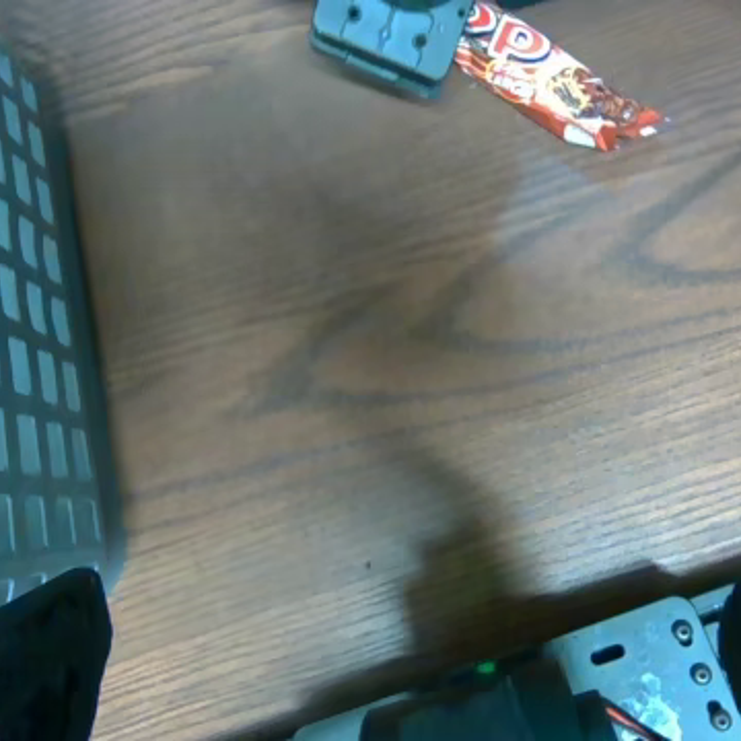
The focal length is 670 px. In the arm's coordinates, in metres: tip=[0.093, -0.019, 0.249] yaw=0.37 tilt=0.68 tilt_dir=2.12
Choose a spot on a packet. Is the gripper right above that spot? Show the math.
Packet: at (556, 93)
Where the gripper would land: (471, 541)
Offset right in the picture ≈ 0.052 m
Offset up in the picture ≈ 0.255 m
Picture right, in the arm's axes = (cos(yaw), sin(yaw)) = (cos(0.37), sin(0.37)) = (0.932, 0.362)
Picture up, in the arm's axes = (-sin(yaw), cos(yaw)) = (-0.362, 0.932)
Move = offset right × picture right + offset up × picture up = 0.052 × (0.932, 0.362) + 0.255 × (-0.362, 0.932) = (-0.044, 0.256) m
Target = tip + move = (0.093, -0.019) + (-0.044, 0.256) = (0.049, 0.237) m
Distance to move = √((-0.044)² + 0.256²) = 0.260 m
Lined up (within 0.02 m)? 0.260 ≥ 0.02, so no
